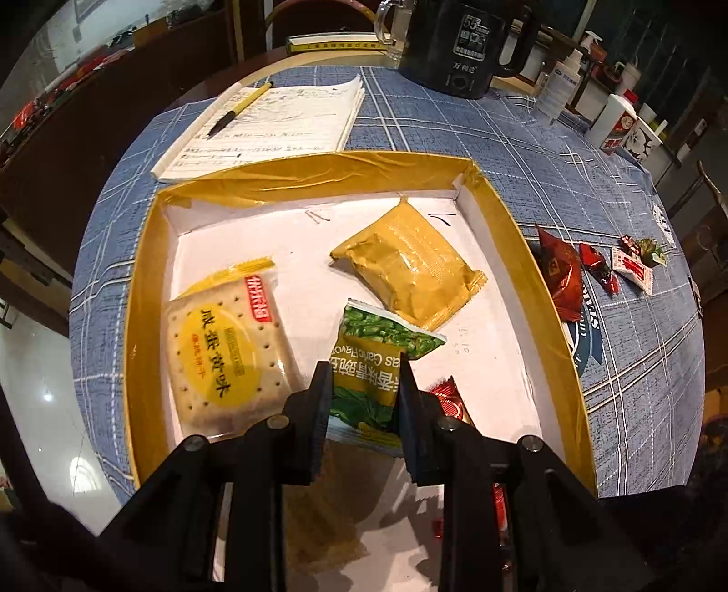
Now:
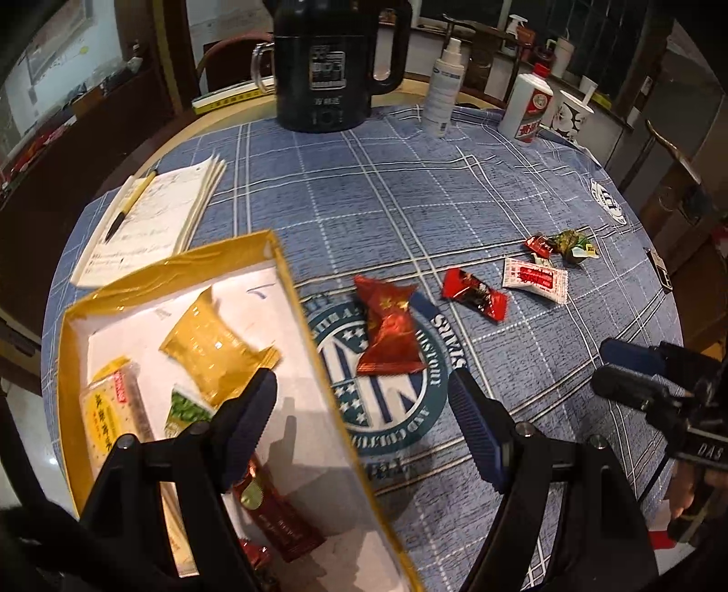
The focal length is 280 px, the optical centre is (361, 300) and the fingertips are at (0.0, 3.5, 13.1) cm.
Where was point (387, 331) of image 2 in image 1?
[570, 280]
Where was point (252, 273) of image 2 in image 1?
[430, 199]
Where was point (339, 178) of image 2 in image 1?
[482, 139]
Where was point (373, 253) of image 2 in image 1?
[529, 212]
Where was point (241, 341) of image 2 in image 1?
[458, 256]
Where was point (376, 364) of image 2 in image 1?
[557, 307]
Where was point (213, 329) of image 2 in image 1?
[426, 236]
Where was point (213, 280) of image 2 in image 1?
[391, 194]
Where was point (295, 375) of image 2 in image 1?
[491, 307]
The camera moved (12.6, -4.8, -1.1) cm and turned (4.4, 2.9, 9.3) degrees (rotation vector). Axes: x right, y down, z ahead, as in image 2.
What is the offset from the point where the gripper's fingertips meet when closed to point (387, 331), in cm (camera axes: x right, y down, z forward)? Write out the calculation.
In image 1: (570, 280)
Lens distortion: too large to triangulate
Depth ~ 18.4 cm
Right of the camera = (x - centre x) * depth / focal length = (387 - 361) * 18.4 / 280 = 1.7 cm
Down from the camera = (y - centre y) * depth / focal length = (331 - 300) * 18.4 / 280 = 2.0 cm
Offset = (right, down, depth) - fingertips = (1.7, 2.0, 18.4) - (0.0, 3.5, 13.1) = (1.7, -1.5, 5.3) cm
Would the fingertips close on that exact spot? no
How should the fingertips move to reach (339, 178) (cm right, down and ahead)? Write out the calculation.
In image 1: (482, 139)
Lens distortion: too large to triangulate
Depth ~ 30.6 cm
Right of the camera ~ -2.6 cm
Down from the camera ~ -14.3 cm
Offset = (right, down, depth) - fingertips = (-2.6, -14.3, 30.6) - (0.0, 3.5, 13.1) = (-2.6, -17.8, 17.5) cm
Would the fingertips close on that exact spot? no
